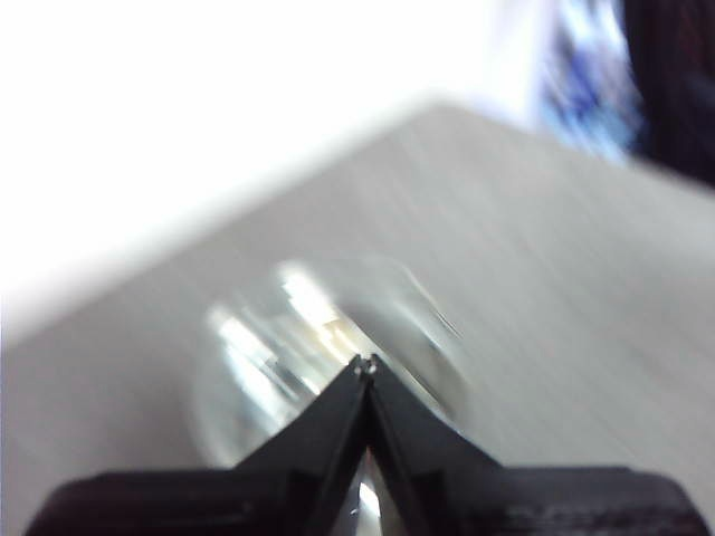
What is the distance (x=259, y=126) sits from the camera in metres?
0.868

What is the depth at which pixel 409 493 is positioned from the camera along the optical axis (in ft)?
0.245

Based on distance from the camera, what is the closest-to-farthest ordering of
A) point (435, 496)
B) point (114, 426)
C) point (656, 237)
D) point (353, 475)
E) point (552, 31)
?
point (435, 496), point (353, 475), point (114, 426), point (656, 237), point (552, 31)

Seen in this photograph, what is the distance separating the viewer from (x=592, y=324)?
25.31 inches

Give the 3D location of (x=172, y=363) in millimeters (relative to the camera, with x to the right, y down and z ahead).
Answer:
(-233, 114, 613)

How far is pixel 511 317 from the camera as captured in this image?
0.654 metres

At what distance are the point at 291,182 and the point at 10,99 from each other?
400 mm

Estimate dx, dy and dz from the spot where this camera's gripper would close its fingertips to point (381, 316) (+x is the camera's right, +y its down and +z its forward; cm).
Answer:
(1.6, 2.3, 39.2)

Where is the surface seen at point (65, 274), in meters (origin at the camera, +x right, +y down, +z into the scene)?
(-0.427, 0.008, 0.725)

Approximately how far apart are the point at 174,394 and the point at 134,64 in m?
0.426

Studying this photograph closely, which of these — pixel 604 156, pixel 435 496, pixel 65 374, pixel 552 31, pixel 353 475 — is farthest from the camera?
pixel 552 31

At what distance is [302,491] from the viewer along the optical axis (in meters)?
0.062

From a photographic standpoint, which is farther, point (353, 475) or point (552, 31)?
point (552, 31)

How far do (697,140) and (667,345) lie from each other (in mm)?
997

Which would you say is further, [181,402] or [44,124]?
[44,124]

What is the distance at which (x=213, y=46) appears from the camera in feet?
2.402

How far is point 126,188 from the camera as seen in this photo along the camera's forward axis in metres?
0.739

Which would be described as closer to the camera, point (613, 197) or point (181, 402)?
point (181, 402)

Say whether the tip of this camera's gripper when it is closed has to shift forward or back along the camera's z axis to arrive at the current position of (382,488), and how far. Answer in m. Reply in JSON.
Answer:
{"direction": "back", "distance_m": 0.029}

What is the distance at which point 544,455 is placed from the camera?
20.70 inches

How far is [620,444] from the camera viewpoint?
53.1cm

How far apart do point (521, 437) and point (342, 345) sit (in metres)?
0.254

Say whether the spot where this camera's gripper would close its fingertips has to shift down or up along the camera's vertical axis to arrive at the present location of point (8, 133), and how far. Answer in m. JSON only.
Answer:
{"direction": "up", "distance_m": 0.185}

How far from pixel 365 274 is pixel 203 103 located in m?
0.426

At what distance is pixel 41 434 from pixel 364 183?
0.566m

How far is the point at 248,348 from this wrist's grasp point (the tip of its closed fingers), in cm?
37.7

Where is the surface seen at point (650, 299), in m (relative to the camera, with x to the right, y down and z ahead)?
(0.374, 0.041, 0.669)
